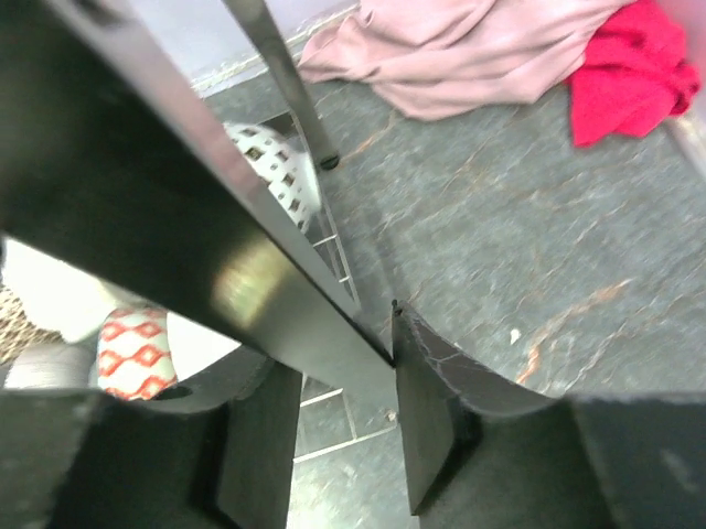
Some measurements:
What is the distance between the camera and the point at column 643, row 229 (centimetres)?
Answer:
34.7
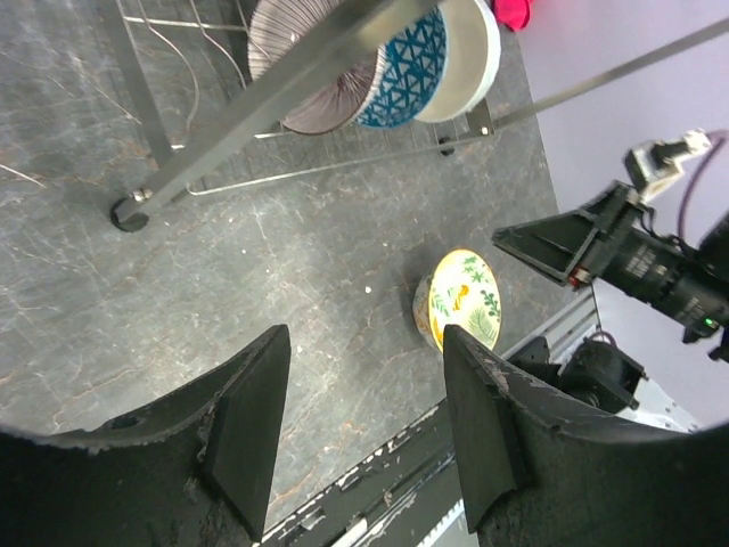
What is the distance between the camera and the point at column 546, row 76 (centimetres)?
Answer:
75.4
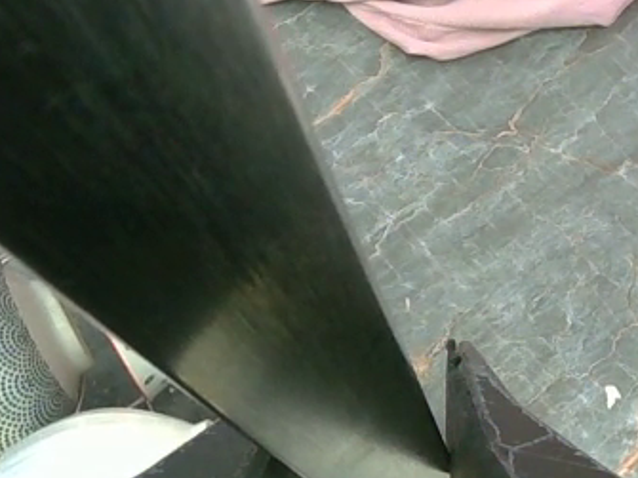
What is the distance between the camera and the point at column 387, row 185 (centimetres)?
Answer:
43.0
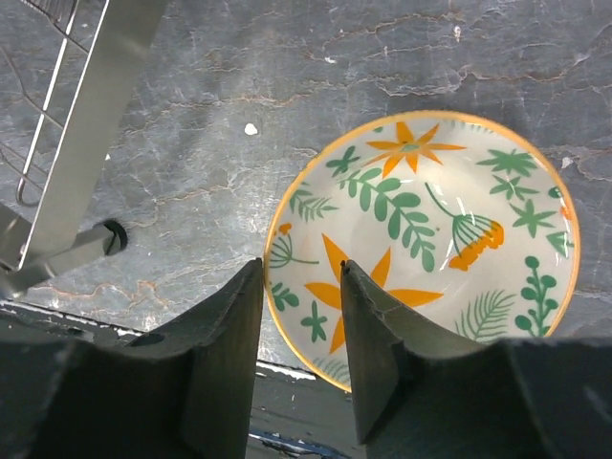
What is the distance between the camera and the point at column 390, row 126 (centimetres)?
Answer:
14.6
